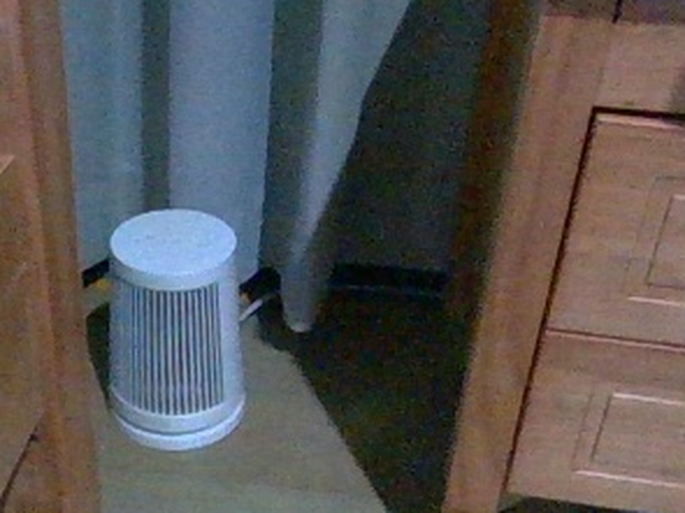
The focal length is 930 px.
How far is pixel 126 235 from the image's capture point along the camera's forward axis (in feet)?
2.74

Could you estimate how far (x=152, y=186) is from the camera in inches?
36.21

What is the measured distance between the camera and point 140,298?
2.661 ft

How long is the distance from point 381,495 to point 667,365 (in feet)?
1.05

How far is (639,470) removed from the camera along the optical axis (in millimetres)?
665

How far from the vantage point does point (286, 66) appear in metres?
0.88

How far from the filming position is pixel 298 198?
3.046ft

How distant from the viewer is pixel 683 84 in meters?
0.51

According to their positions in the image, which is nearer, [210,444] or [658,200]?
[658,200]

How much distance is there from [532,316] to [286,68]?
0.40m

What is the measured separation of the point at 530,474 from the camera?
68.8cm

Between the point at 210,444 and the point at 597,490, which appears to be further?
the point at 210,444

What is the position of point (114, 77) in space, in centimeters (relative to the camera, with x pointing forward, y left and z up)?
(83.9, 21.0, 16.5)

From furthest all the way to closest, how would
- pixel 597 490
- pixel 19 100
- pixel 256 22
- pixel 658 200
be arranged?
pixel 256 22, pixel 597 490, pixel 658 200, pixel 19 100

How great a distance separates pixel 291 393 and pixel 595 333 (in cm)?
41.5

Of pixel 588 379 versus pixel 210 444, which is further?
pixel 210 444

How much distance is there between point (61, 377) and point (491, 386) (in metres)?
0.28

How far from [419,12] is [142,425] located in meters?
0.47

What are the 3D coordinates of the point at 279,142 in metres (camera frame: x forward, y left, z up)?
(0.918, 0.063, 0.113)

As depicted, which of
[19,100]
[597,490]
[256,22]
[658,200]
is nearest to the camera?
[19,100]

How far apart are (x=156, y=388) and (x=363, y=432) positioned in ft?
0.68

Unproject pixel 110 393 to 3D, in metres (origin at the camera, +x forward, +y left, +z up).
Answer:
(0.898, 0.230, -0.135)

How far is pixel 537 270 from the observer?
0.57 metres
